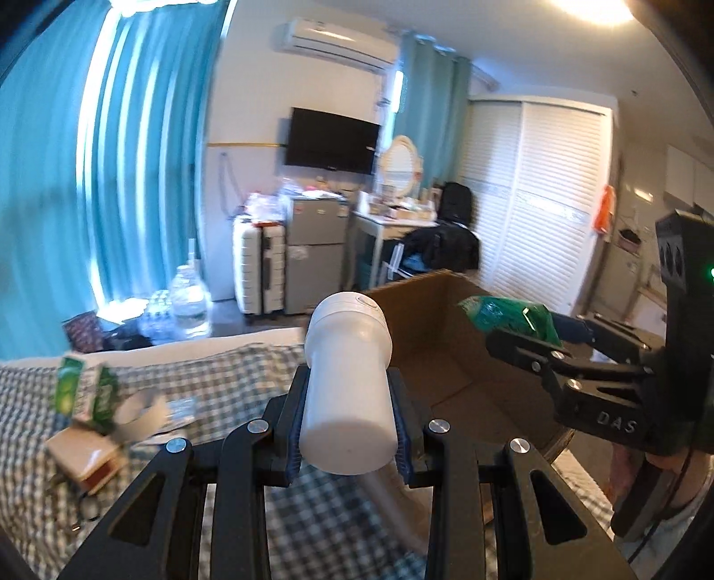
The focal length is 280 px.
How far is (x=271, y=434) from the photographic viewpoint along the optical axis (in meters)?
0.070

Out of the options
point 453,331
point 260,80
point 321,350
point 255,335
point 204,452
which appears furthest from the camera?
point 260,80

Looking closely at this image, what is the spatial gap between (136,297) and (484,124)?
3280mm

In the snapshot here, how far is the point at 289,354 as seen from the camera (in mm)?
436

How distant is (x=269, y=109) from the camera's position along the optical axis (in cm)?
146.8

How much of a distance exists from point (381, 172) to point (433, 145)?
618 millimetres

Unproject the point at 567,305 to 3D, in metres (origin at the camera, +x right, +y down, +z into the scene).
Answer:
(1.698, 0.010, 1.618)

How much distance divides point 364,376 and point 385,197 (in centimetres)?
212.3

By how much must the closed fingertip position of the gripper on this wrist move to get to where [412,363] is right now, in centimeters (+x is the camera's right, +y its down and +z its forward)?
(9.9, 5.5, 27.1)

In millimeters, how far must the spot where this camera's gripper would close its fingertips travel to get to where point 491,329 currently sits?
87

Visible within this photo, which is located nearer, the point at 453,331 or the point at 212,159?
the point at 453,331

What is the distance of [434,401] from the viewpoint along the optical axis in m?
0.344

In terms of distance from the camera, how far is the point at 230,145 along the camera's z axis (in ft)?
4.882

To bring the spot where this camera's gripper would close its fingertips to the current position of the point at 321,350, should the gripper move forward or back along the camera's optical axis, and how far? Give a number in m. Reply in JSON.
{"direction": "back", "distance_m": 0.026}

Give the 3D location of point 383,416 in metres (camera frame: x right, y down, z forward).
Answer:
(0.011, 0.033, 0.077)

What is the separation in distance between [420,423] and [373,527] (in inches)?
10.05

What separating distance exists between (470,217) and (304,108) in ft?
5.512

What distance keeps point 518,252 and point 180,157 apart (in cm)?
266.3

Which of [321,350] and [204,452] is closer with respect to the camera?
[204,452]

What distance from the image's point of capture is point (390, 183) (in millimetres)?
2031

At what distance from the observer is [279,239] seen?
1560 mm

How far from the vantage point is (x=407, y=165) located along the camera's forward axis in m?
2.024

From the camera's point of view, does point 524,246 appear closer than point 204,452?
No

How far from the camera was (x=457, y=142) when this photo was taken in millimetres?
2120

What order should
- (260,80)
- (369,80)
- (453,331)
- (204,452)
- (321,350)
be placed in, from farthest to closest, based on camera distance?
1. (369,80)
2. (260,80)
3. (453,331)
4. (321,350)
5. (204,452)

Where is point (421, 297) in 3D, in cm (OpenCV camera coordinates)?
(10.0, -0.9, 36.1)

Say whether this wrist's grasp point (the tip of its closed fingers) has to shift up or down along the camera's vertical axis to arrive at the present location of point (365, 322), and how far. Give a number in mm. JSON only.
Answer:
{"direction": "up", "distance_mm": 27}
